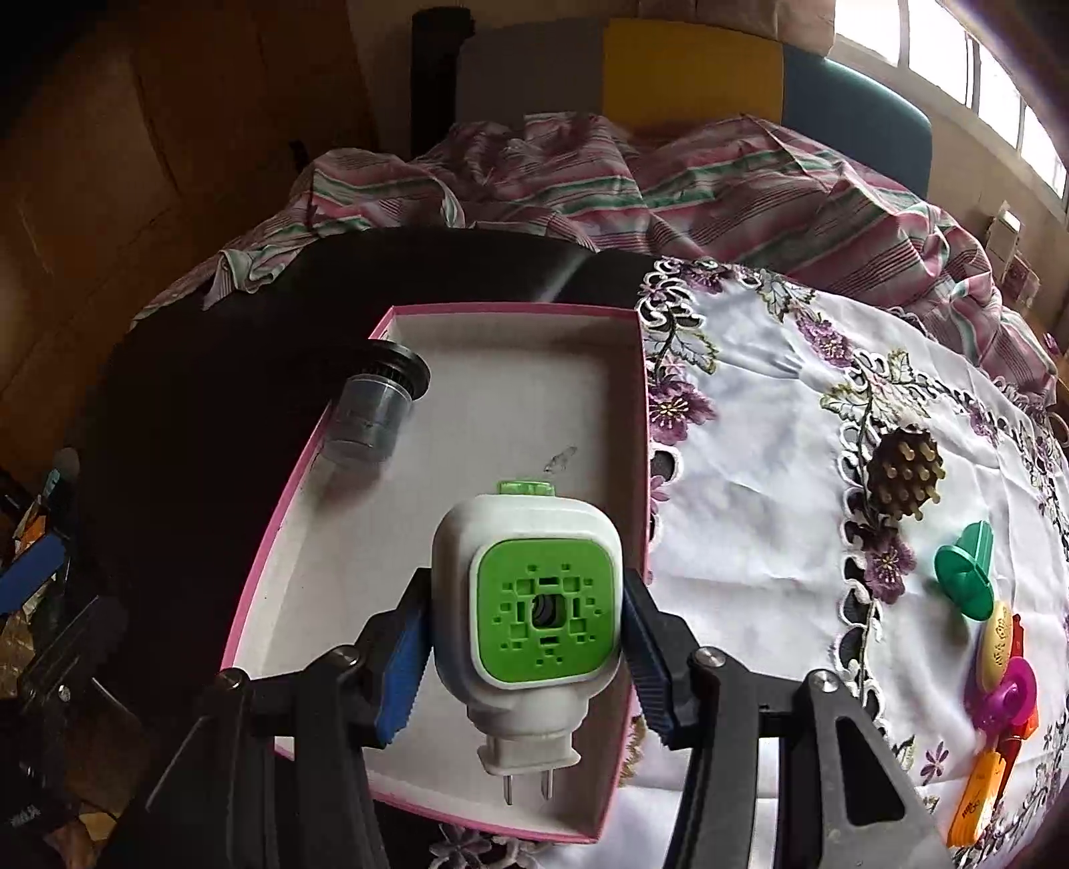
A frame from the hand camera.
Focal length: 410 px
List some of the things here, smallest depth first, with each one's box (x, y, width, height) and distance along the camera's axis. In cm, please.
1. white tray with pink rim: [222, 303, 427, 539], 26.2 cm
2. striped blanket: [138, 113, 918, 290], 42.1 cm

